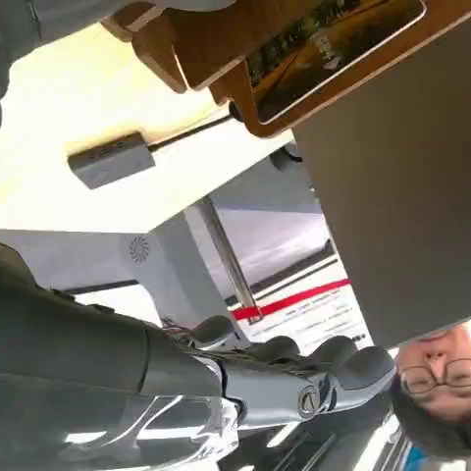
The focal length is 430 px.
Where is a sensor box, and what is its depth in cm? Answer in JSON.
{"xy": [110, 160], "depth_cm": 39.1}
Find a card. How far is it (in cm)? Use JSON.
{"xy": [327, 44], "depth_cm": 13.4}
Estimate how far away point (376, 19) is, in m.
0.129
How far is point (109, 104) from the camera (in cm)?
34.0
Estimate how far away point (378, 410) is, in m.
5.301
